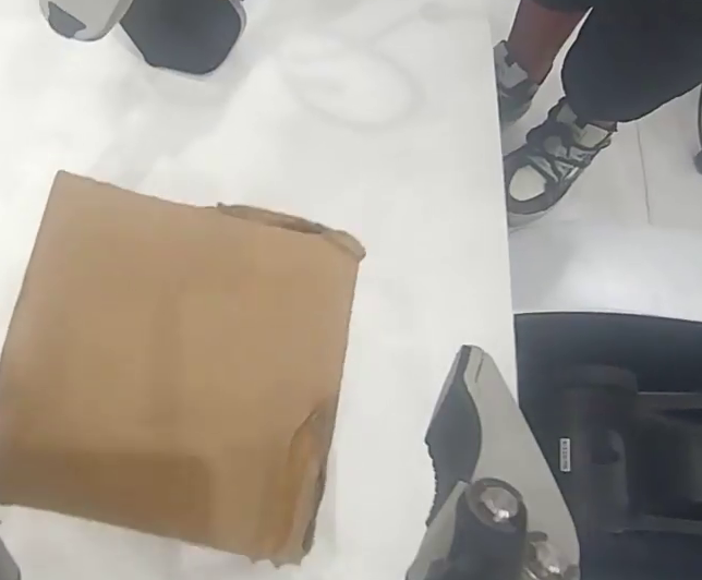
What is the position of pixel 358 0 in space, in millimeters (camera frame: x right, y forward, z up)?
(3, 285, 149)

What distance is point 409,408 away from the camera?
21.9 centimetres

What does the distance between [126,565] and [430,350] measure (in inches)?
5.74

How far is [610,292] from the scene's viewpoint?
73.1 cm

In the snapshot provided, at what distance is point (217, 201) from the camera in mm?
223

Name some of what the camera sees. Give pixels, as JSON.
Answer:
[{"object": "carton", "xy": [166, 364]}]

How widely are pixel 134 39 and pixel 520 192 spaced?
1.01 m

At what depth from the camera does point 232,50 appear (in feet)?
0.83

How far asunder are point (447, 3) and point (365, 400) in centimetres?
21.7

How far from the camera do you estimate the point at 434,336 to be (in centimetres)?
23.3

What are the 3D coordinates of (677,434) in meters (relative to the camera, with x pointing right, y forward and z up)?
(0.391, 0.728, -0.177)

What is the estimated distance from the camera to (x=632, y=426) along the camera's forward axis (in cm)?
74.5

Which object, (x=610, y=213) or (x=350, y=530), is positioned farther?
(x=610, y=213)

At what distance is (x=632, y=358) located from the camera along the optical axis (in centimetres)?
77.4

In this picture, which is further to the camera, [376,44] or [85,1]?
[376,44]

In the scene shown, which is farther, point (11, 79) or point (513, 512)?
point (11, 79)

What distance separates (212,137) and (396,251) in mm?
96

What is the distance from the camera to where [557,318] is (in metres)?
0.71
